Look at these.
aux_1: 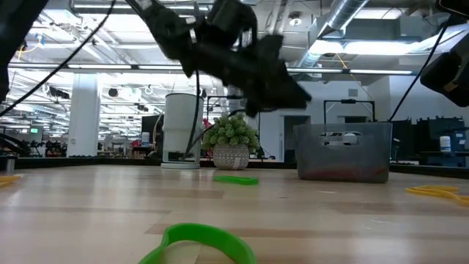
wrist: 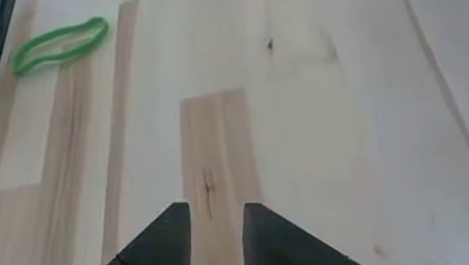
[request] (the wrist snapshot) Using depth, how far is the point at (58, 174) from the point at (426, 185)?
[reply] 0.193 m.
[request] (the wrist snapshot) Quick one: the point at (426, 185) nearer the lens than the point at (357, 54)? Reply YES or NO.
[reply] YES.
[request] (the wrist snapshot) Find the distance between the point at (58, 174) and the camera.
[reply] 0.255 m.
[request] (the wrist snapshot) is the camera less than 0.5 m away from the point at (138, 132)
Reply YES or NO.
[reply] YES.
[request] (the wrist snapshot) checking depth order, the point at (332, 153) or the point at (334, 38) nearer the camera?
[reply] The point at (332, 153).
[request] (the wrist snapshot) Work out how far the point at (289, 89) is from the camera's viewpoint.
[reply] 0.254 m.
